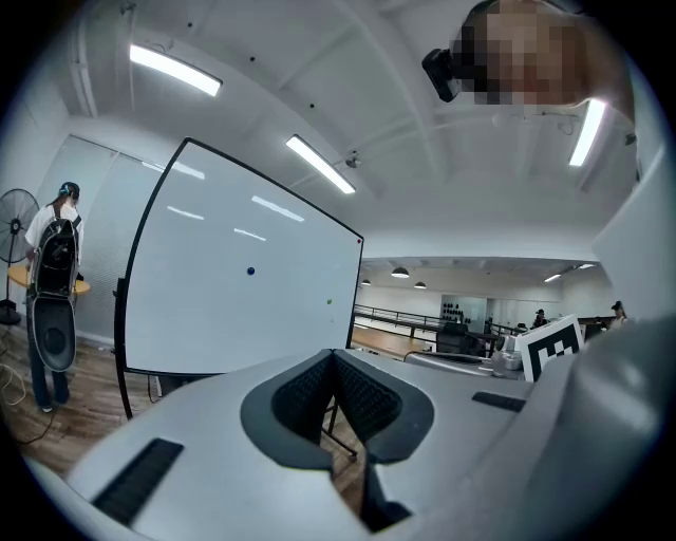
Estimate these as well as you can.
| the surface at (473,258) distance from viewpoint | 2319 millimetres |
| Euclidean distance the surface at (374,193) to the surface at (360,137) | 1424 millimetres |
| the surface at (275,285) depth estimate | 695 millimetres |
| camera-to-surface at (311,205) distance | 851 millimetres |
